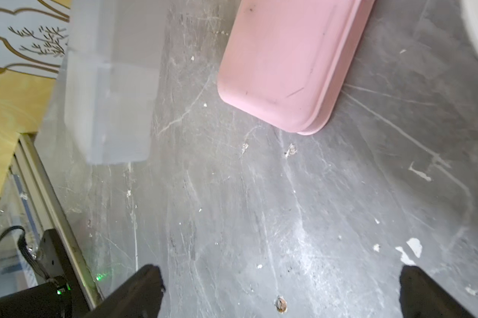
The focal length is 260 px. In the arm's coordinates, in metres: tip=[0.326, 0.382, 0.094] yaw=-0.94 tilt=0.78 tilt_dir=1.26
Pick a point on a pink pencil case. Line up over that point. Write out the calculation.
Pink pencil case: at (305, 15)
Where the gripper would land: (341, 232)
Offset right in the picture ≈ -0.010 m
Offset up in the picture ≈ 0.131 m
Picture right, in the arm's axes = (cos(yaw), sin(yaw)) = (cos(-0.94), sin(-0.94)) = (0.590, -0.808)
Picture up, in the arm's axes = (-sin(yaw), cos(yaw)) = (0.808, 0.590)
Move = offset right × picture right + offset up × picture up = -0.010 × (0.590, -0.808) + 0.131 × (0.808, 0.590) = (0.100, 0.085) m
Target = tip + move = (0.326, 0.382) + (0.100, 0.085) = (0.426, 0.467) m
Distance to move = √(0.100² + 0.085²) = 0.131 m
Already lined up (within 0.02 m)? 0.131 ≥ 0.02, so no
